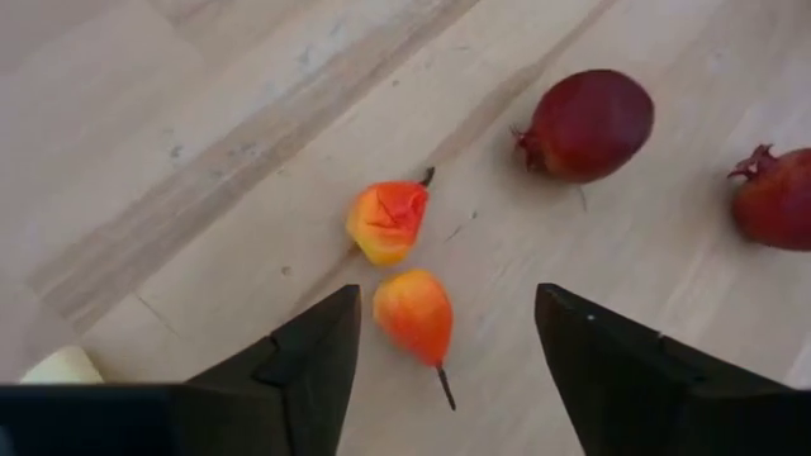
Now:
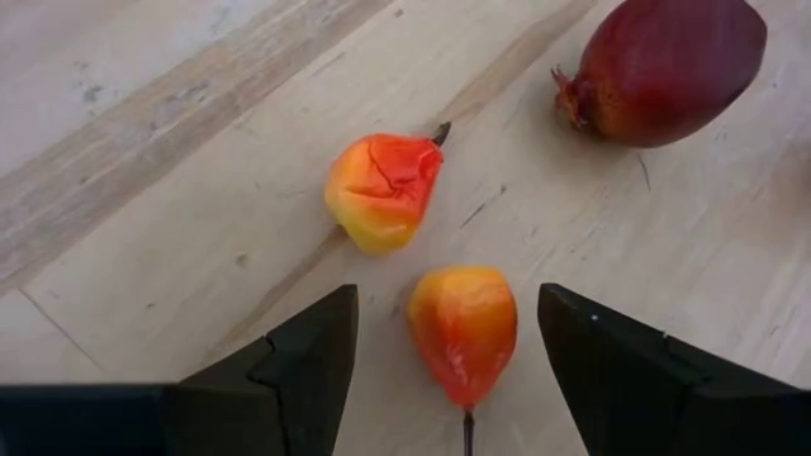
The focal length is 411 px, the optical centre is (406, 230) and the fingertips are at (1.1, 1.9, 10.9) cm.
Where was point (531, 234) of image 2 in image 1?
[497, 247]
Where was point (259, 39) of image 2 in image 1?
[292, 106]
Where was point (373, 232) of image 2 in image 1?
[380, 251]
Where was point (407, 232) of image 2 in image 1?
[404, 250]
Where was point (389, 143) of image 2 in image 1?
[391, 189]
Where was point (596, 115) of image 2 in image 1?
[543, 161]
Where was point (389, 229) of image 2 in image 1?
[391, 249]
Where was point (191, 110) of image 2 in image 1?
[246, 161]
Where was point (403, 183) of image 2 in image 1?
[401, 217]
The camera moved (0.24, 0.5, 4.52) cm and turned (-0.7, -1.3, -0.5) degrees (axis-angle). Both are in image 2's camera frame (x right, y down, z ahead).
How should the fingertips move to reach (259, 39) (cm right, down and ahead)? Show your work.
In image 1: (292, 106)
Lens distortion: small
Corrected for the turn = (292, 106) rotated by (0.7, 1.3, 0.5) degrees = (303, 100)
Shift in y = 100 - 39 = 61 px
Pixels from centre = 100 - 230 = -130 px
Depth = (focal length * move down - pixels from centre * move ahead) / shift = (411 * 0.5 - (-130) * 4.52) / 61 = (205.5 - (-587.6)) / 61 = 793.1 / 61 = 13.0 cm
Right of the camera = (x - centre x) * depth / focal length = (259 - 406) * 13.0 / 411 = -4.6 cm
Down from the camera = (y - centre y) * depth / focal length = (39 - 230) * 13.0 / 411 = -6.0 cm
From the fingertips = (right, down, depth) - fingertips = (-4.6, -6.0, 13.0) - (1.1, 1.9, 10.9) = (-5.7, -7.9, 2.1) cm
Between the fingers? no
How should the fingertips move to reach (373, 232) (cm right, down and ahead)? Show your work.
In image 1: (380, 251)
Lens distortion: small
Corrected for the turn = (380, 251) rotated by (0.7, 1.3, 0.5) degrees = (389, 246)
Shift in x = 389 - 373 = 16 px
Pixels from centre = 389 - 406 = -17 px
Depth = (focal length * move right - pixels from centre * move ahead) / shift = (411 * 0.24 - (-17) * 4.52) / 16 = (98.64 - (-76.84)) / 16 = 175.48 / 16 = 11.0 cm
Right of the camera = (x - centre x) * depth / focal length = (373 - 406) * 11.0 / 411 = -0.9 cm
Down from the camera = (y - centre y) * depth / focal length = (232 - 230) * 11.0 / 411 = 0.1 cm
From the fingertips = (right, down, depth) - fingertips = (-0.9, 0.1, 11.0) - (1.1, 1.9, 10.9) = (-2.0, -1.8, 0.1) cm
Between the fingers? maybe
